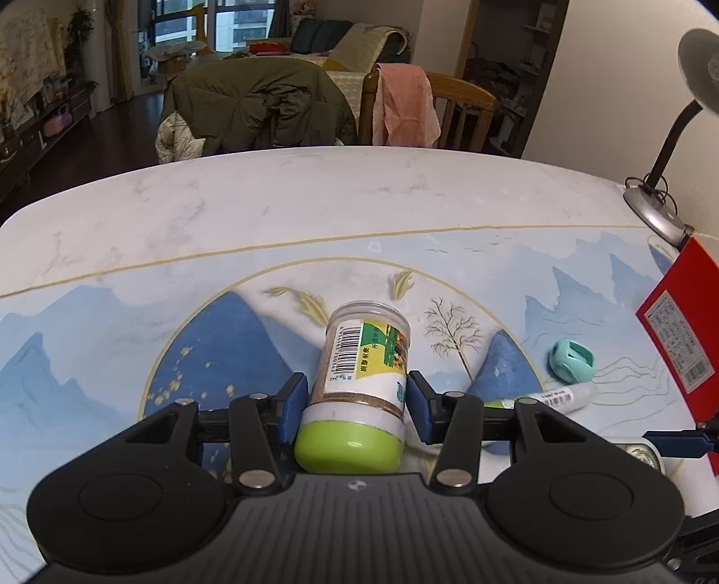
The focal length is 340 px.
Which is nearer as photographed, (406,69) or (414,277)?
(414,277)

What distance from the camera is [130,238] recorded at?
243 millimetres

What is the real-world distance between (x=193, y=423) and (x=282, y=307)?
0.14m

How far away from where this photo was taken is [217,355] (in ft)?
0.61

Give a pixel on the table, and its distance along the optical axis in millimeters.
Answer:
[269, 211], 284 millimeters

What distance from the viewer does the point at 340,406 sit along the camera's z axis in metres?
0.12

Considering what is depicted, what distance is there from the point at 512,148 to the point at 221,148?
2.72 meters

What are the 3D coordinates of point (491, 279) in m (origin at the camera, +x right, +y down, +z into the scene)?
(0.111, -0.016, 0.259)

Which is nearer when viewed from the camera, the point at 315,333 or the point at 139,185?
the point at 315,333

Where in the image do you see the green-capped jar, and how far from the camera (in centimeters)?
[360,382], 13.0 centimeters

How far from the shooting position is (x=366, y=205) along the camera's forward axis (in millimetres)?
307

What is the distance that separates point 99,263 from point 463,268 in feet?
1.00

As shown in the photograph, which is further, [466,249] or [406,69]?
[406,69]

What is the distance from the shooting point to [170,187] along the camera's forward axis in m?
0.30

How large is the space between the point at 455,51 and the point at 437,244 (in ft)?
6.40

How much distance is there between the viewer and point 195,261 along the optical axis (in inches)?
9.21

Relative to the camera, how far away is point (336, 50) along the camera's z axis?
1838 millimetres

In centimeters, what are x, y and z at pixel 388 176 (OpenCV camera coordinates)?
(3.6, -13.6, 35.3)

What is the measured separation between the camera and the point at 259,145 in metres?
0.96
